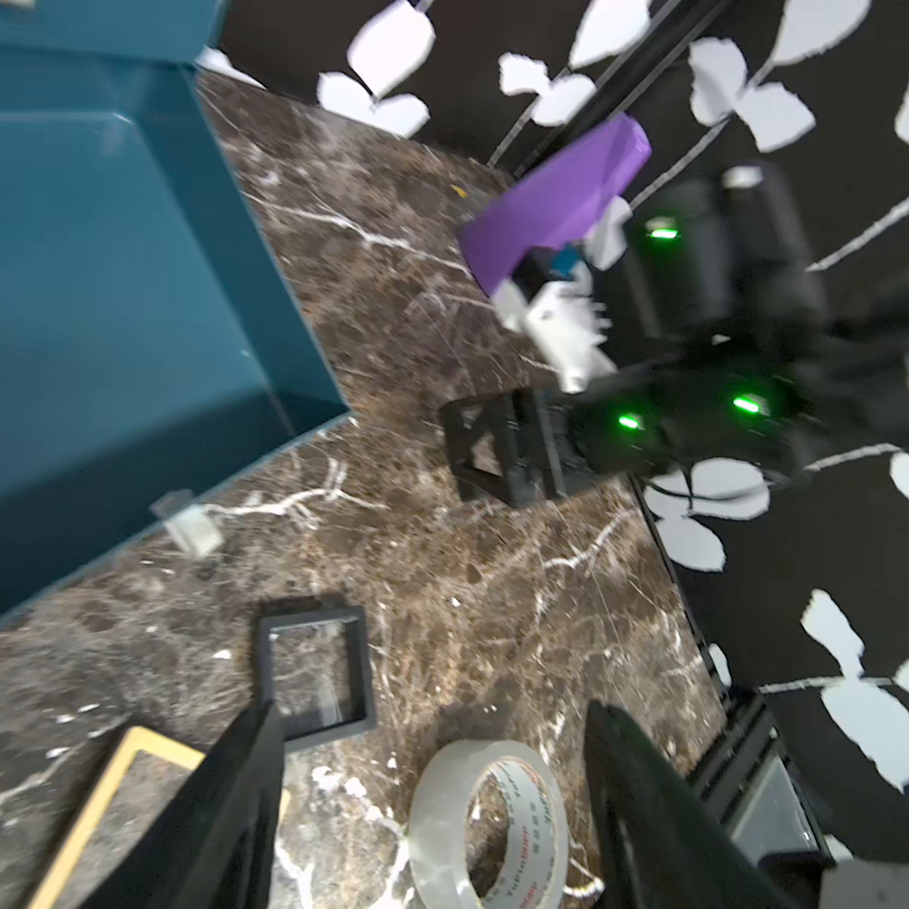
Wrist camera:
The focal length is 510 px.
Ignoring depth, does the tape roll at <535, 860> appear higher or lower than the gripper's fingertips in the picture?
Lower

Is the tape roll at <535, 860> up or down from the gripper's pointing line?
Down

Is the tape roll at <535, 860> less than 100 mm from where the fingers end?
No

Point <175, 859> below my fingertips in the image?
Yes

